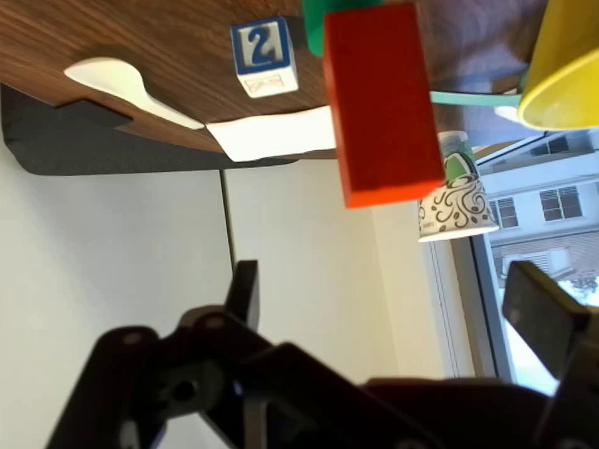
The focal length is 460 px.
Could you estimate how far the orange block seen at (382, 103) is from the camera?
14.1cm, roughly.
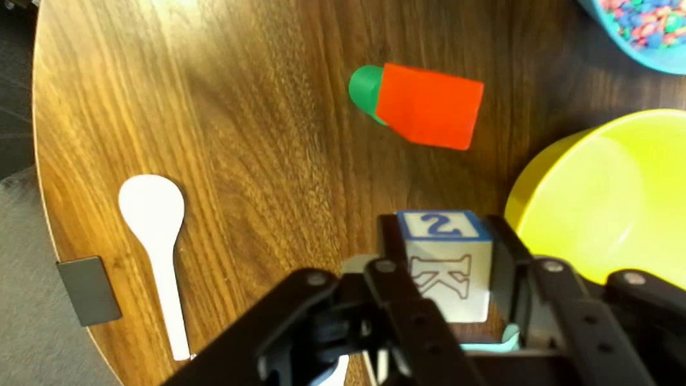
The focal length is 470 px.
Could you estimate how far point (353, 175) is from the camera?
33.4cm, roughly.
